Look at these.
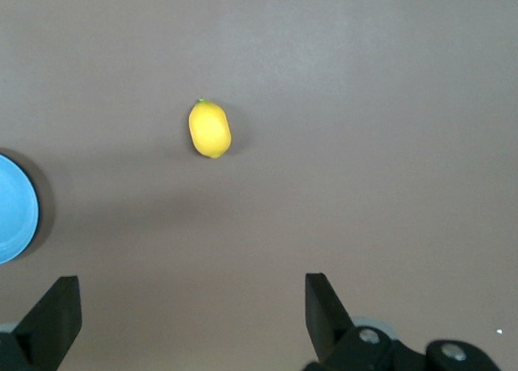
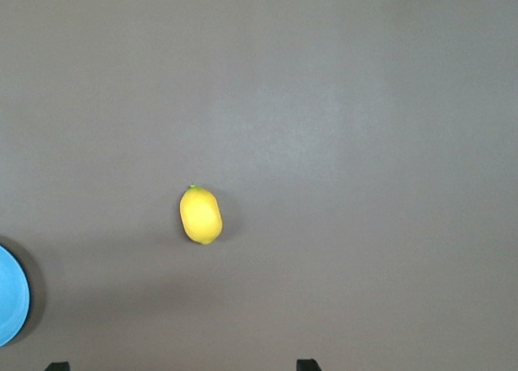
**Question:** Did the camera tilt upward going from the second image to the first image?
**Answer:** no

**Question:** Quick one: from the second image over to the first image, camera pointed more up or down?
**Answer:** down

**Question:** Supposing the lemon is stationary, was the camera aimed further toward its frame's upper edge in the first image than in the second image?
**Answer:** no

